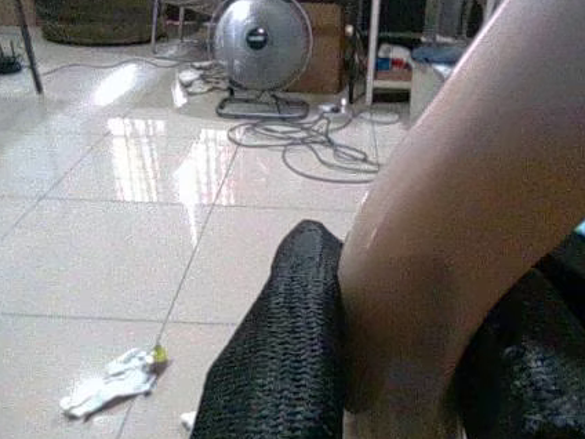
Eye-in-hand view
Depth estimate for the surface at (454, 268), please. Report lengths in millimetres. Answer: 64 mm
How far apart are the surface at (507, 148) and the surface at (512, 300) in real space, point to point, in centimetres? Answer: 2.1 cm
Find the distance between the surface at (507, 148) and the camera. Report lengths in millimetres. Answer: 59 mm
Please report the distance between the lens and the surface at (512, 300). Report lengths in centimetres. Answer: 6.9 cm
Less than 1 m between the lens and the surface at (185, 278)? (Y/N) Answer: N
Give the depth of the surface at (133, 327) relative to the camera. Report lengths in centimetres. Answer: 120.4 cm
